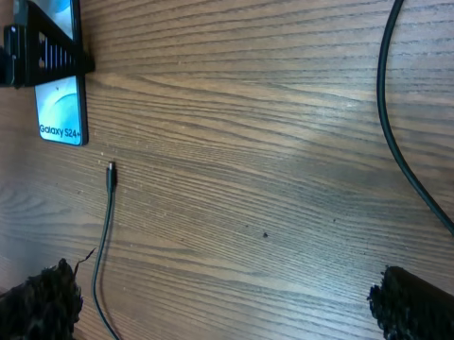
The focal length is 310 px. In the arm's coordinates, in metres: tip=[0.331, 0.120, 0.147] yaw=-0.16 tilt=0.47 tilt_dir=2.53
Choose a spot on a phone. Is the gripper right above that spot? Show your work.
Phone: pixel (61, 93)
Spot straight below the gripper: (319, 172)
Error right in the picture ≈ -0.275 m
Error up in the picture ≈ 0.057 m
Picture right, in the arm's axes = (cos(yaw), sin(yaw)) = (cos(-0.16), sin(-0.16)) = (0.987, -0.159)
Picture up, in the arm's axes = (-sin(yaw), cos(yaw)) = (0.159, 0.987)
Move = error right · picture right + error up · picture up = -0.275 · (0.987, -0.159) + 0.057 · (0.159, 0.987) = (-0.262, 0.100) m
Target = tip + move = (0.331, 0.120) + (-0.262, 0.100) = (0.069, 0.220) m
Length of the move = √((-0.262)² + 0.100²) = 0.280 m
Lined up (within 0.02 m)? 0.280 ≥ 0.02, so no
